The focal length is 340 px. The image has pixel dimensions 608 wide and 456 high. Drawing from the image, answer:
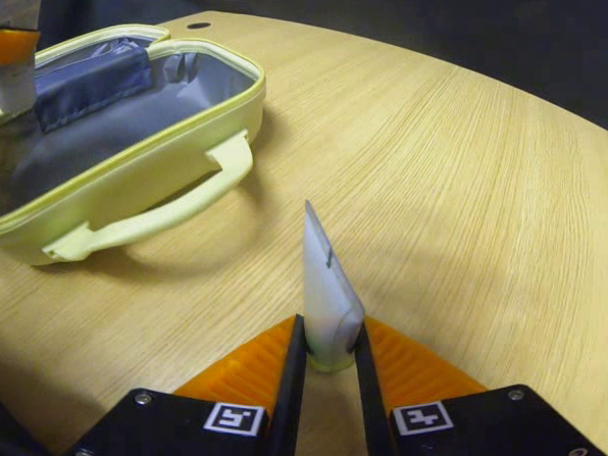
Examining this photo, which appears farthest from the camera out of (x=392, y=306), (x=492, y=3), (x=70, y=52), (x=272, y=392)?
(x=70, y=52)

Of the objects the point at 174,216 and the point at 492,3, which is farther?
the point at 492,3

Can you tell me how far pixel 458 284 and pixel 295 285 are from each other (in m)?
0.103

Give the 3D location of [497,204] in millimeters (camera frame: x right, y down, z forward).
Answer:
(157, -17, 234)

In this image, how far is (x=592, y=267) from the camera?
0.188 metres

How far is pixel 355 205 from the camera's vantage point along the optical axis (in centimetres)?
23.5

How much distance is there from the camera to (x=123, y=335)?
0.165 m

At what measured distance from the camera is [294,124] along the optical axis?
299 millimetres

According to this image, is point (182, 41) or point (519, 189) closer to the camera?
point (519, 189)

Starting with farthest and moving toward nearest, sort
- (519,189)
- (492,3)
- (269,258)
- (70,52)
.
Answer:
(70,52) → (492,3) → (519,189) → (269,258)

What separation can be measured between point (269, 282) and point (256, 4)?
64.5 centimetres

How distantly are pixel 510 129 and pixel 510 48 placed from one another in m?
0.174

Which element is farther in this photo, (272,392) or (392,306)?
(392,306)

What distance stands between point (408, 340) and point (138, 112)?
0.335 metres

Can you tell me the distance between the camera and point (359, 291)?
19.3cm

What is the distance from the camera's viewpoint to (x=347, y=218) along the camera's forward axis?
227mm

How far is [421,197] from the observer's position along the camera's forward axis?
0.239 meters

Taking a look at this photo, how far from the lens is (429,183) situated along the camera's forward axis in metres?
0.249

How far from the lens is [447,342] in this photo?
166 mm

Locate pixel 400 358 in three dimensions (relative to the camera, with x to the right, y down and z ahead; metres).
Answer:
(0.033, 0.055, 0.106)

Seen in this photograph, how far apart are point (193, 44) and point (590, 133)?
54.3cm

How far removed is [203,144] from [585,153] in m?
0.422

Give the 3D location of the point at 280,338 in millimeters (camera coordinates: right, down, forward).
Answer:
(-10, 52, 128)
